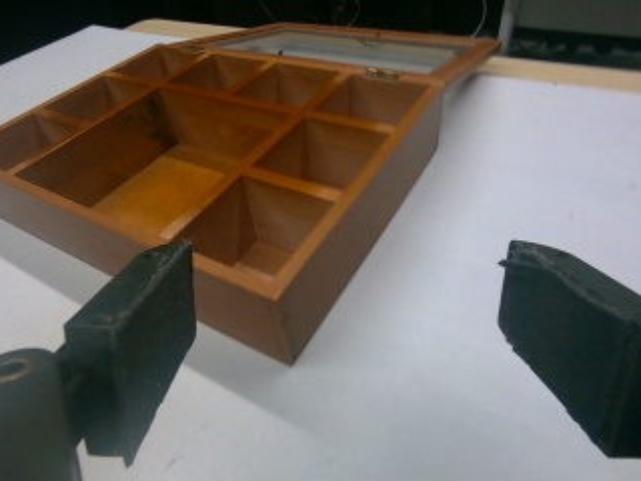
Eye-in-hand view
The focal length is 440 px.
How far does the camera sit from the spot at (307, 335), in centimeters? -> 20.3 cm
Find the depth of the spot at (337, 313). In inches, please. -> 8.6 in
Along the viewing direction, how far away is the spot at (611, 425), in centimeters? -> 6.9 cm
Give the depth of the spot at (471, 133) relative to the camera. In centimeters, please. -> 32.3 cm
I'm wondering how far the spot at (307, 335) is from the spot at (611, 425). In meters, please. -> 0.145 m
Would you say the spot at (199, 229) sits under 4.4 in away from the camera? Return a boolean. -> false
